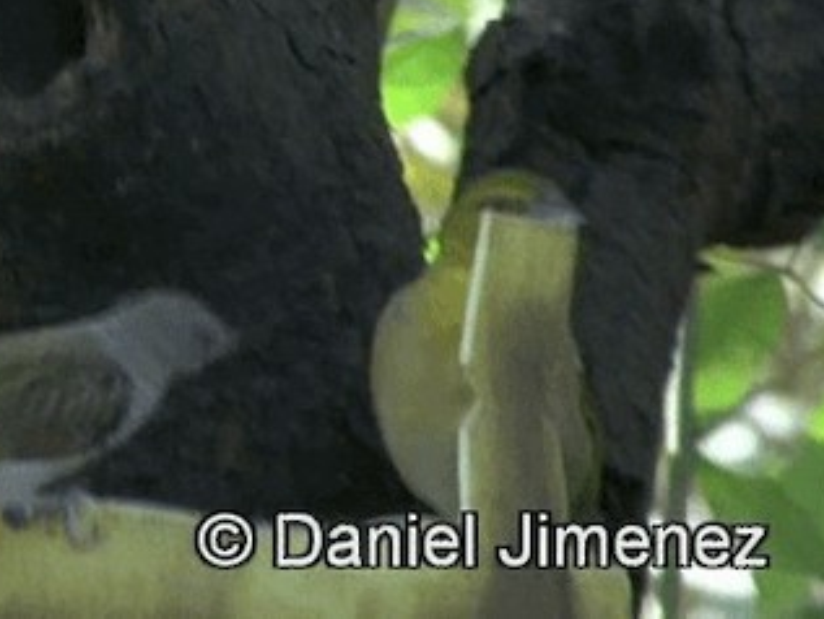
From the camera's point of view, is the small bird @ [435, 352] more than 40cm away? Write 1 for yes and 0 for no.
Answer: 1
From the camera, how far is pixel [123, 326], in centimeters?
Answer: Roughly 92.5cm.
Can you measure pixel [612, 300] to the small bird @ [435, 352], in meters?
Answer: Around 0.100m, point to point.
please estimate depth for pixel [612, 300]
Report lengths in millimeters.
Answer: 998mm.
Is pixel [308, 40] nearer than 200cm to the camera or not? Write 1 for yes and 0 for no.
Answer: 1
